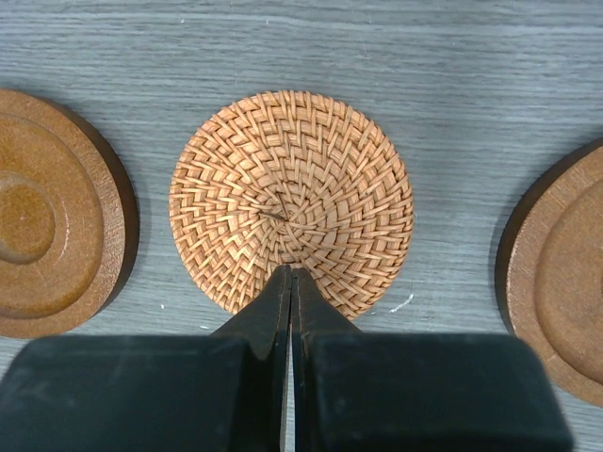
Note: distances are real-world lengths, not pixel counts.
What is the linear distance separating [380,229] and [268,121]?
0.196ft

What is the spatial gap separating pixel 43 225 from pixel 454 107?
0.581 feet

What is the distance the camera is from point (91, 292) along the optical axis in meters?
0.16

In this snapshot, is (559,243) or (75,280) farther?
(75,280)

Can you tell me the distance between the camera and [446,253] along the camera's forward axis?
14.9cm

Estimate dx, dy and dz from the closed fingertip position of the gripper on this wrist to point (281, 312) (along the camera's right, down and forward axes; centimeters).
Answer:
(-0.2, 0.3, -5.4)

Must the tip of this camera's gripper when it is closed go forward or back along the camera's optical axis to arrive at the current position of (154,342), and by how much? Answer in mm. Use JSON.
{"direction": "back", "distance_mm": 115}

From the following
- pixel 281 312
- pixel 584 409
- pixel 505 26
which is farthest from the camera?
pixel 584 409

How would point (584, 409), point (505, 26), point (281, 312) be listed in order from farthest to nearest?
1. point (584, 409)
2. point (505, 26)
3. point (281, 312)

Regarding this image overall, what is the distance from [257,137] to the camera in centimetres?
14.3

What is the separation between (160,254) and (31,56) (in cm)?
9.9

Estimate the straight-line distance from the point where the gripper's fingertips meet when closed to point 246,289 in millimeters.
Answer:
21

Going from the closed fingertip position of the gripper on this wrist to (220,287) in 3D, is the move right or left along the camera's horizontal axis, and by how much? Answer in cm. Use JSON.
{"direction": "left", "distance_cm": 3.0}

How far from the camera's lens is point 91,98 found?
0.505 feet

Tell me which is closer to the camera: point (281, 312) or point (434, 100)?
point (281, 312)

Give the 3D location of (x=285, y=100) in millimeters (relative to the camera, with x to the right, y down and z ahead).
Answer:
(-4, -49, 140)

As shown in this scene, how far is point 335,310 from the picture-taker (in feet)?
0.32

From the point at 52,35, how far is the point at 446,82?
0.522 ft

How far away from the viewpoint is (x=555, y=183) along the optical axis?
0.13 metres

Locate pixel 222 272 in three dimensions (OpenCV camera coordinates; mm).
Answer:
(-31, 18, 155)

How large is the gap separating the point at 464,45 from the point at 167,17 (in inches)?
4.47

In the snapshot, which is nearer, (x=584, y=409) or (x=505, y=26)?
(x=505, y=26)

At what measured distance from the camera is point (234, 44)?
0.14 metres

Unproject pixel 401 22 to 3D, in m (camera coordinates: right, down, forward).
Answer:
(0.039, -0.076, 0.134)

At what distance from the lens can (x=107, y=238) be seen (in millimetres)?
154

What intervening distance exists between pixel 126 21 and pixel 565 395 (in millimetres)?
237

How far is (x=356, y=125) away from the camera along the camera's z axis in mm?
138
